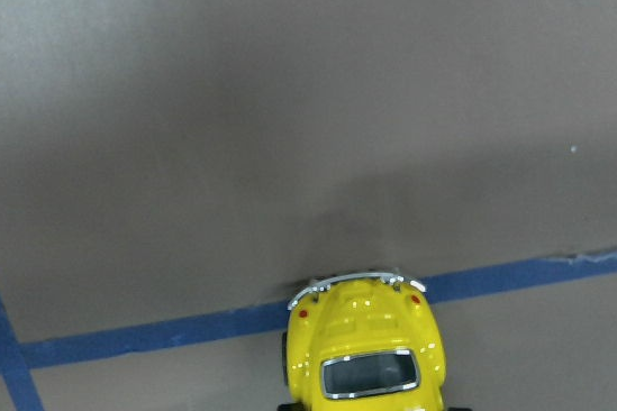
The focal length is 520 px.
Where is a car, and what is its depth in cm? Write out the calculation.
Location: (364, 355)
Edges: (303, 404), (439, 392)
Size in pixels = sqrt((439 - 303)^2 + (404 - 392)^2) = 137 px
Real size ≈ 3.6 cm
Distance = focal length * real size / size in pixels = 520 * 3.6 / 137 = 13.7 cm
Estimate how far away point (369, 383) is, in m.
0.135
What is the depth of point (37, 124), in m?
0.154
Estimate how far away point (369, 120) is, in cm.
15.4
